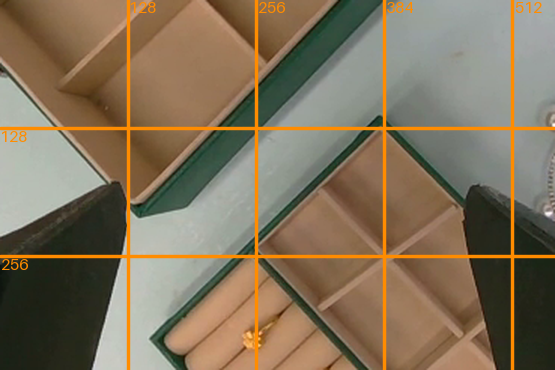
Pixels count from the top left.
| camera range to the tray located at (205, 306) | 0.285 metres. |
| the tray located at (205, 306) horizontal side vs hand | Left. |
